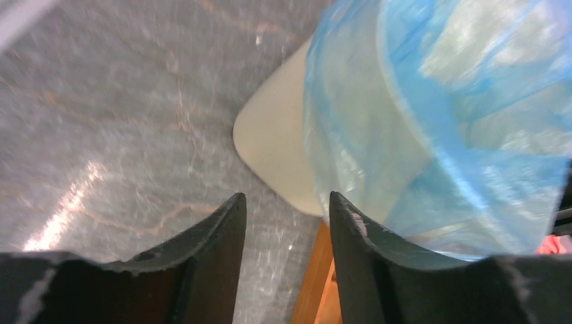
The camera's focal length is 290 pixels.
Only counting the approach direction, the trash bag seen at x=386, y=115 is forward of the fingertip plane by 3.5 cm.
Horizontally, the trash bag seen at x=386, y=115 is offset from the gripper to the right.
